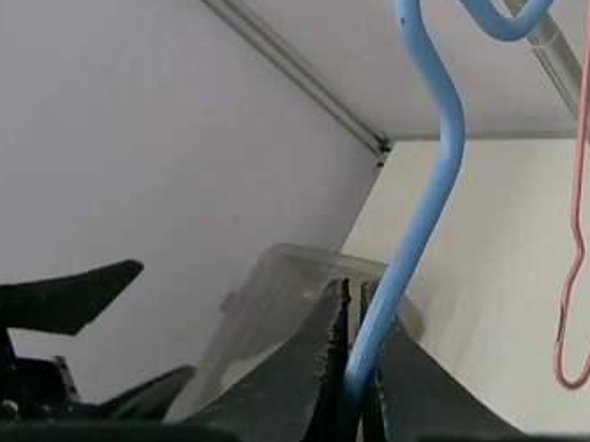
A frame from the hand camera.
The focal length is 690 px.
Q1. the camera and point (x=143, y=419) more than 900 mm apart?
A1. No.

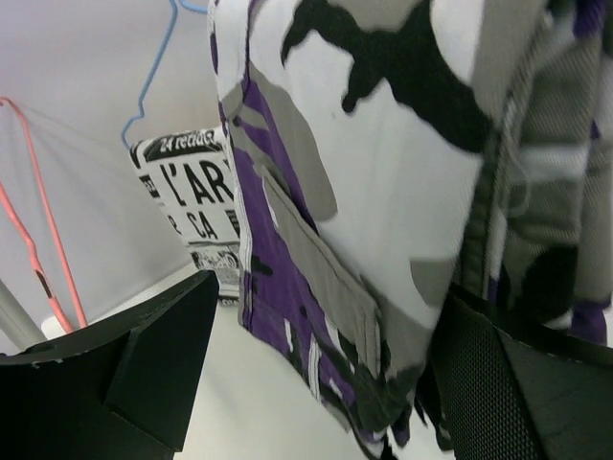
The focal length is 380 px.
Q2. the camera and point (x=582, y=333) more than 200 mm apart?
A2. No.

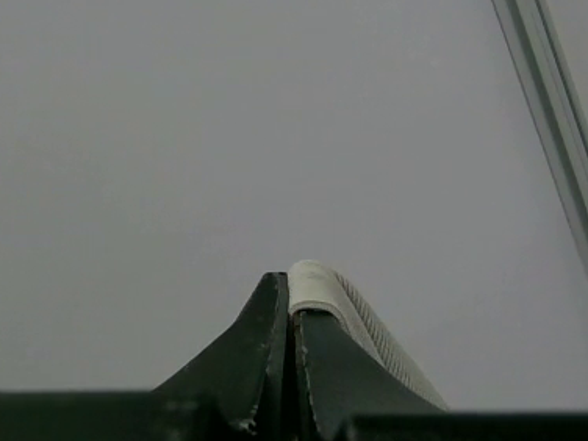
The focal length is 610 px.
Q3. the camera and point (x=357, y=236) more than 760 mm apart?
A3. No.

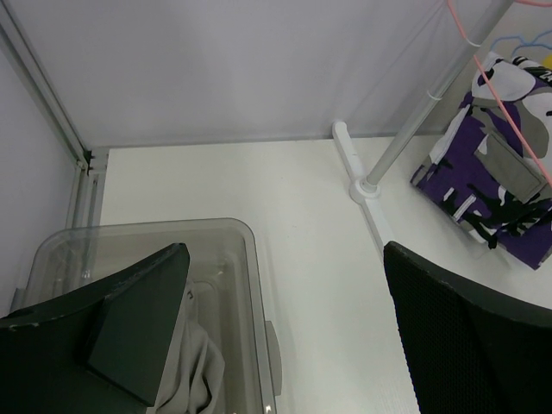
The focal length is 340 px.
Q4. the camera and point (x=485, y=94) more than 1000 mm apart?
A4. No.

